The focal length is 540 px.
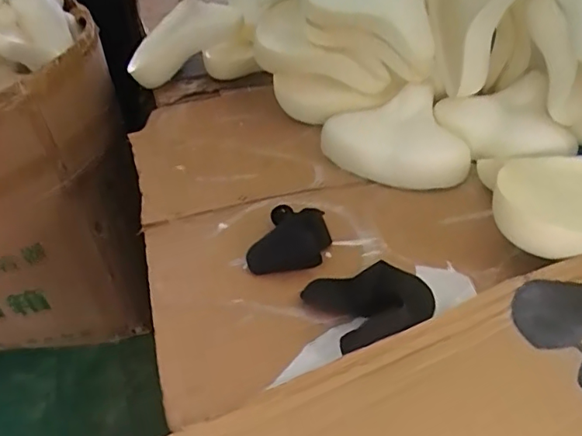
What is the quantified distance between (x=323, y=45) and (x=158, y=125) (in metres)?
0.356

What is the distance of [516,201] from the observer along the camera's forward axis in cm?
69.7

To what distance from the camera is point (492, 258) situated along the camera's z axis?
2.631 ft

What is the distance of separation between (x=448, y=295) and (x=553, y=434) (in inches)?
8.15

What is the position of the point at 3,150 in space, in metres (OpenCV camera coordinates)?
(-0.560, -0.131, 1.055)

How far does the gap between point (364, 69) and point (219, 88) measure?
1.024 ft

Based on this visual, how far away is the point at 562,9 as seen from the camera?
0.859m

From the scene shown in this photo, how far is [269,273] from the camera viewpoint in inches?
29.62

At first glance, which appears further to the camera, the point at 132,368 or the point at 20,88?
the point at 132,368

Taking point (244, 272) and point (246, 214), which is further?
point (246, 214)

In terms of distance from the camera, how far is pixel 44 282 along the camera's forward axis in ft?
4.046

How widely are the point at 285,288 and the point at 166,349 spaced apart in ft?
0.562

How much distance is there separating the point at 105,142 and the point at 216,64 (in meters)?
0.304

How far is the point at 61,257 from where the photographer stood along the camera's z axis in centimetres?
123.0

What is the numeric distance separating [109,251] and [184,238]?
0.586 m

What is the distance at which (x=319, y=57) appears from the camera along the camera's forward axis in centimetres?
102.1

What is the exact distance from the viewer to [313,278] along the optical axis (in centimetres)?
72.9

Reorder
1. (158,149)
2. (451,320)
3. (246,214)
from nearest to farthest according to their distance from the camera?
(451,320) < (246,214) < (158,149)

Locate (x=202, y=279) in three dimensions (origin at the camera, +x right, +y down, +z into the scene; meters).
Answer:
(-0.123, 0.086, 0.754)

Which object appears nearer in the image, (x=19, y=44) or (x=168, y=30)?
(x=19, y=44)

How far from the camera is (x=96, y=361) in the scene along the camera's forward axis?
144.0cm

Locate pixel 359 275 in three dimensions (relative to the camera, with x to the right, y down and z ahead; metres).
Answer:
(0.091, 0.077, 0.721)

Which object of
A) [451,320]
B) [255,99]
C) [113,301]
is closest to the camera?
[451,320]
